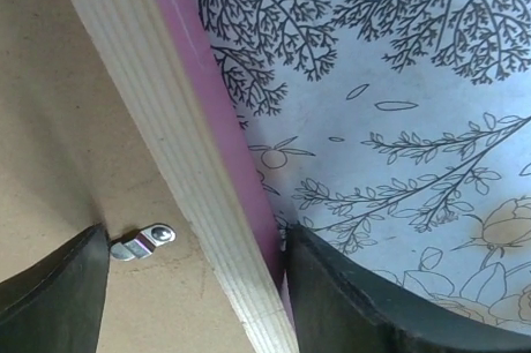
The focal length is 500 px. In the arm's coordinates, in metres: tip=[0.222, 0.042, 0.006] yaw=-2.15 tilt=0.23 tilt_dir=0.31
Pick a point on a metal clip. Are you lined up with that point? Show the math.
Metal clip: at (131, 249)
Spot straight below the gripper: (196, 236)
Offset right in the picture: about -0.020 m
Offset up in the picture: about -0.007 m
Picture right, in the arm's axes = (cos(yaw), sin(yaw)) = (cos(-2.15), sin(-2.15)) = (-0.547, -0.837)
Picture up, in the arm's axes = (-sin(yaw), cos(yaw)) = (0.837, -0.547)
Move = offset right * picture right + offset up * picture up = -0.020 * (-0.547, -0.837) + (-0.007) * (0.837, -0.547) = (0.005, 0.021) m
New position = tip + move = (0.222, 0.042) + (0.005, 0.021) = (0.227, 0.063) m
Distance to move = sqrt(0.005^2 + 0.021^2) = 0.022 m
Lined up (within 0.02 m)? 0.022 >= 0.02, so no
